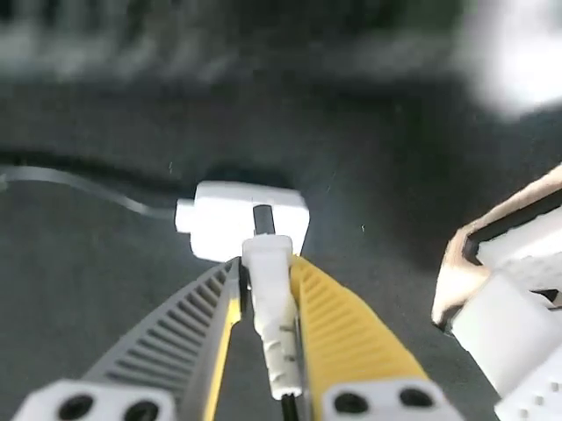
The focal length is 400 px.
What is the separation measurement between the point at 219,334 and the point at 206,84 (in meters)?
0.107

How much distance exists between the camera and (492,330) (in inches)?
7.58

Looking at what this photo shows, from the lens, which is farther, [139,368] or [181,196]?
[181,196]

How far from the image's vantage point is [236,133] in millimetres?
177

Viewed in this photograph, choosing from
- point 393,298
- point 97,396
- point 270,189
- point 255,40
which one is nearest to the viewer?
point 97,396

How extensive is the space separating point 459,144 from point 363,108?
52 mm

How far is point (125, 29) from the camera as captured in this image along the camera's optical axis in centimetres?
15.3

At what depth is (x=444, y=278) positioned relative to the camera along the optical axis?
231mm

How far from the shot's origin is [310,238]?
20.8cm

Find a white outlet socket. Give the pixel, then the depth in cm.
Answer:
(215, 220), 17.6 cm

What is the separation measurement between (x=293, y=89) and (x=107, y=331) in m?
0.165

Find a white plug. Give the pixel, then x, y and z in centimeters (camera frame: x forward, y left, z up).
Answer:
(270,307), at (11.8, 0.0, -3.0)

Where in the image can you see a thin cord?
(80, 184)

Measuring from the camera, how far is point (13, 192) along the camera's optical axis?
0.590 feet

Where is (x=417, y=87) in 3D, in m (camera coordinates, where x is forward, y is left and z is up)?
(0.175, -0.064, 0.052)

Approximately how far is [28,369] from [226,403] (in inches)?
4.74

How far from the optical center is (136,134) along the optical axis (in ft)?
0.566

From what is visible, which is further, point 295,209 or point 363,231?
point 363,231

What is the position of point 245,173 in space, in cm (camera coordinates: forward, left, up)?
(18.6, 1.2, 1.5)

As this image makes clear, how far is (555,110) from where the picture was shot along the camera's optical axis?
0.610 feet
